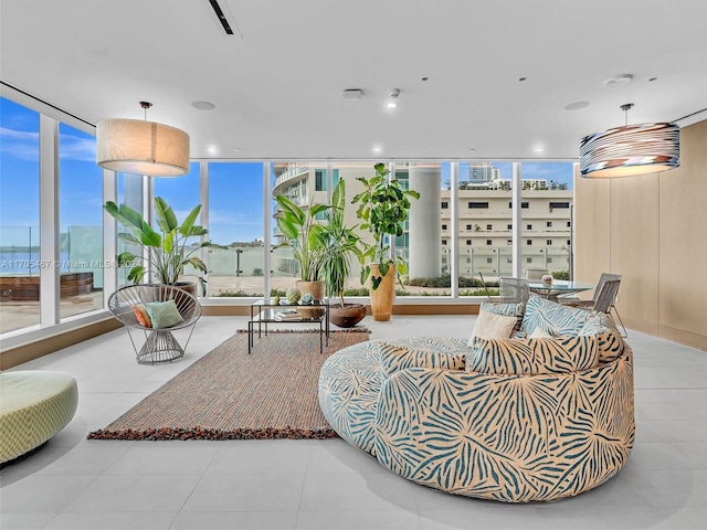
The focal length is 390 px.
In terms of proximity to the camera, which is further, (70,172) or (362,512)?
(70,172)

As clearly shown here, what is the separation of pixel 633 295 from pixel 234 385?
5.63 meters

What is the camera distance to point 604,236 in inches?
246

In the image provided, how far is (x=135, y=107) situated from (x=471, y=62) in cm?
362

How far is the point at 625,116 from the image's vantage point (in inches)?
182

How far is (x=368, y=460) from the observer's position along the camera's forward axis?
2201 mm

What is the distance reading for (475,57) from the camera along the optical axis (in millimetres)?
3305

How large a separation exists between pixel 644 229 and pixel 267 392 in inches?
217

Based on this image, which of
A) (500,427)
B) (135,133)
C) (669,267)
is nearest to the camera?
(500,427)

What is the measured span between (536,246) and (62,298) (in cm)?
758

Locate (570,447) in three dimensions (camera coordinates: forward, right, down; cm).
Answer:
(179, 100, 84)

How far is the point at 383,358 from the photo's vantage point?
199cm

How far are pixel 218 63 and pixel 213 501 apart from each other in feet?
10.8

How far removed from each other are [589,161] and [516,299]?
172 centimetres

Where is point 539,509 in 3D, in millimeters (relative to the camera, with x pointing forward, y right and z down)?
(1795, 859, 1129)

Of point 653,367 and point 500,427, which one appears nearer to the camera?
point 500,427

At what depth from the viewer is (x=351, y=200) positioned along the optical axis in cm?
719

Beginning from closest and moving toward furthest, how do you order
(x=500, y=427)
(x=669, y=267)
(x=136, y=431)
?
(x=500, y=427) < (x=136, y=431) < (x=669, y=267)

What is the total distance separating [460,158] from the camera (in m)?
6.79

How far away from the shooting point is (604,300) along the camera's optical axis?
15.8 ft

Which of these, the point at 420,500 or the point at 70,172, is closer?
the point at 420,500

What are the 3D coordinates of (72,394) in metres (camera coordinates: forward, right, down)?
(2.46, -1.78, 0.82)

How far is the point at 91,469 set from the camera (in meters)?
2.12
